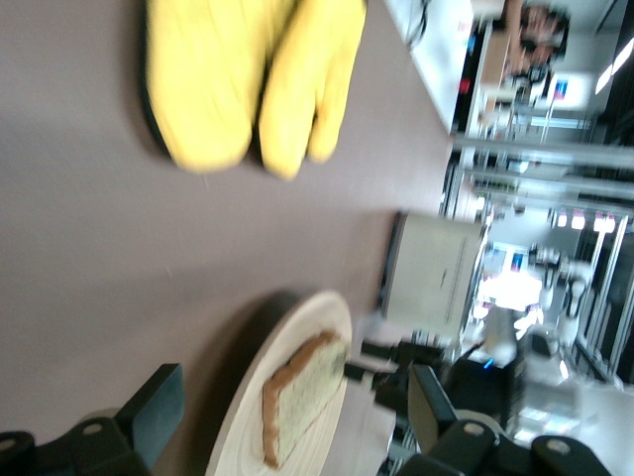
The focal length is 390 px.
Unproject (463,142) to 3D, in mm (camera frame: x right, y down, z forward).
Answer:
(498, -348, 1333)

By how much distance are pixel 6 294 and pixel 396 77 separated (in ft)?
1.979

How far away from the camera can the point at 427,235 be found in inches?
30.47

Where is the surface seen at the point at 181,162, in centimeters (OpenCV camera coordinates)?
(-8.1, -4.7, 22.4)

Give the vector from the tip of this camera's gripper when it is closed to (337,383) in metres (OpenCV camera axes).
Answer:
(0.032, 0.117, 0.324)

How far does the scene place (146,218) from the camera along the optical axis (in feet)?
0.740

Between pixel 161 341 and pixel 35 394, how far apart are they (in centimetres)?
7.8

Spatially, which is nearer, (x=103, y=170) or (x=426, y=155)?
(x=103, y=170)

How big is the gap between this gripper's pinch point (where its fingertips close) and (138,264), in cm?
12.6

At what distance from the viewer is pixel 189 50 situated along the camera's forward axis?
0.681 feet

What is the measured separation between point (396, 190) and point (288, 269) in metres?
0.435

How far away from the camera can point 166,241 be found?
24.4 cm

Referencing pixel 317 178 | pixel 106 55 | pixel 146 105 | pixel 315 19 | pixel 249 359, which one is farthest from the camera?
pixel 317 178

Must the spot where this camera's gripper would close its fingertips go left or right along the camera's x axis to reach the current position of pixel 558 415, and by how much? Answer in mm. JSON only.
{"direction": "right", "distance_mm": 213}

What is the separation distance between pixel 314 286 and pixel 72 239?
0.320 m

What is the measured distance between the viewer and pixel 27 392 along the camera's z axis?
0.182 m

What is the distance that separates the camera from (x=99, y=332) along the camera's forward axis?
0.211m

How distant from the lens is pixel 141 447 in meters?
0.117

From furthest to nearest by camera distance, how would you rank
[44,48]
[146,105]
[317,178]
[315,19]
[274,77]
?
[317,178]
[315,19]
[274,77]
[146,105]
[44,48]

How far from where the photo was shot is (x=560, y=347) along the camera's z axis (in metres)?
0.382

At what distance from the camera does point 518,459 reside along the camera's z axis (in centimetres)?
9.9

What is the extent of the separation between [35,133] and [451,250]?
0.704 meters

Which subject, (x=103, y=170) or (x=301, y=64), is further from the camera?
(x=301, y=64)

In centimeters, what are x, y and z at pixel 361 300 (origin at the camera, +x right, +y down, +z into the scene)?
(7.3, 10.5, 69.1)

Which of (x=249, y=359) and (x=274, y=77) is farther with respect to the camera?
(x=249, y=359)

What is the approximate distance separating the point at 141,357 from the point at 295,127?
0.201 m

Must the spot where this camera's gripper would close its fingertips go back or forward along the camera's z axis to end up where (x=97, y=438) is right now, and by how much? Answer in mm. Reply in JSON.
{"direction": "back", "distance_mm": 64}
